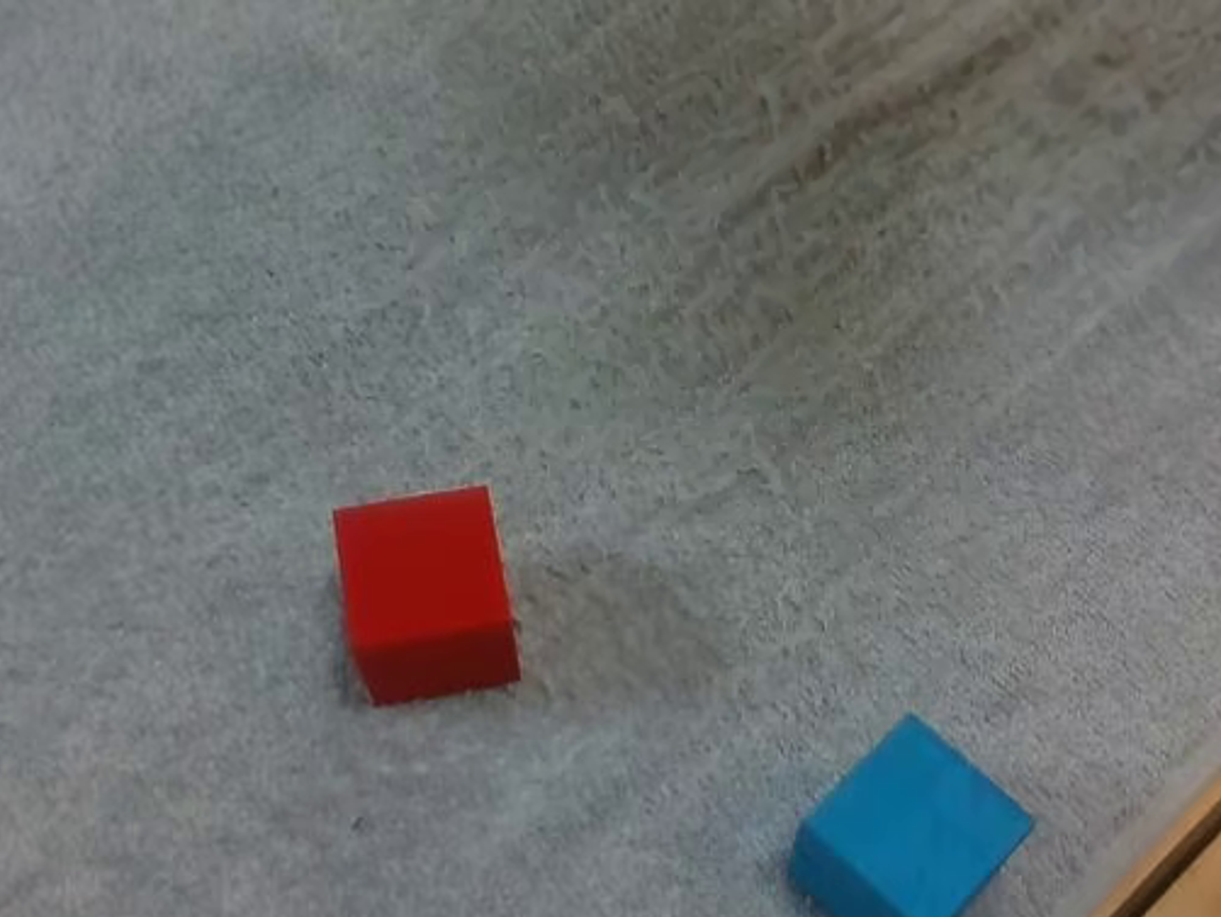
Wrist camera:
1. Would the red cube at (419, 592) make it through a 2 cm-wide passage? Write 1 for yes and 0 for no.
0
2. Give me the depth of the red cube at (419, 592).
roughly 36.3 cm
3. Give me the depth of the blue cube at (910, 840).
roughly 33.9 cm
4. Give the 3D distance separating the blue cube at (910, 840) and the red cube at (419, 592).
roughly 13.2 cm
